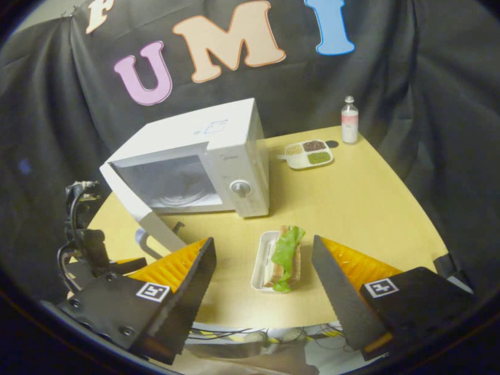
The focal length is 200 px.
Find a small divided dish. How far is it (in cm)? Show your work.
Location: (308, 154)
Edge pixels: (282, 159), (331, 150)
Span in pixels = sqrt((331 - 282)^2 + (159 - 150)^2) = 50 px
Physical span ≈ 17.7 cm
Distance = focal length * physical span / span in pixels = 200 * 17.7 / 50 = 70.8 cm
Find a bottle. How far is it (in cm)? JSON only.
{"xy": [349, 119], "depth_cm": 61.6}
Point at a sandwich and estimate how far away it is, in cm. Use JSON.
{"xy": [284, 253], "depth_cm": 26.5}
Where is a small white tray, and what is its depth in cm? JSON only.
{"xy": [262, 265], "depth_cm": 35.6}
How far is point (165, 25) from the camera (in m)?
0.51
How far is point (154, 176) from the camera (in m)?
0.63
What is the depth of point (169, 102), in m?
0.73
